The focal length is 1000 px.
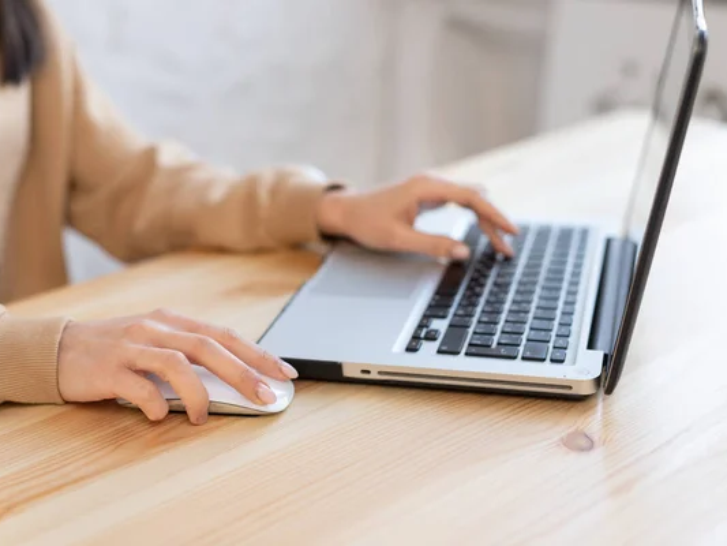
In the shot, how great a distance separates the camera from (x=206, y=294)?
89 cm

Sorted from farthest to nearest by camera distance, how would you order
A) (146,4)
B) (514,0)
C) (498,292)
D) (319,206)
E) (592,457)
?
(514,0), (146,4), (319,206), (498,292), (592,457)

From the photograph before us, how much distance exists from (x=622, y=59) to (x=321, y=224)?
1.22 metres

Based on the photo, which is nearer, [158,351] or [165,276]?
[158,351]

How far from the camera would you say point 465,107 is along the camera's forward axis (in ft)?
7.56

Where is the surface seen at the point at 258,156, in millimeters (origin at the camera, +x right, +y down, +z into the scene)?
(-217, -241, 2070)

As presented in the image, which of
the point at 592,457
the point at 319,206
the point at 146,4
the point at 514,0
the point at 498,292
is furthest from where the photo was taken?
the point at 514,0

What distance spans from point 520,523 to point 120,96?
1.36 meters

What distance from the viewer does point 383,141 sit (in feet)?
7.75

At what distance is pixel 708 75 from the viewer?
1887 millimetres

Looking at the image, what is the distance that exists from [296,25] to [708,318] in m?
1.42

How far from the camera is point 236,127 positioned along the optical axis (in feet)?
6.60

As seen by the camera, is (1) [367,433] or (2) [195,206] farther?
(2) [195,206]

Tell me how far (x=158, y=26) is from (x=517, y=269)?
3.65ft

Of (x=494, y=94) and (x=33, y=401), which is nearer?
(x=33, y=401)

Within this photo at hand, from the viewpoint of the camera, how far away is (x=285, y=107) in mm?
2098

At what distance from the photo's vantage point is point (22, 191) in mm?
1138

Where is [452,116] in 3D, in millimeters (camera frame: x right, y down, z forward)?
(204, -360, 2316)

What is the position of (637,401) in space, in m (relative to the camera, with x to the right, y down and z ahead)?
(0.19, 0.09, 0.69)

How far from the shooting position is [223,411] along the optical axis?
676 mm

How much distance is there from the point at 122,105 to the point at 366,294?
105cm

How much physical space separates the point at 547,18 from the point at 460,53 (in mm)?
231

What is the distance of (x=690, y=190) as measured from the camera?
3.74ft
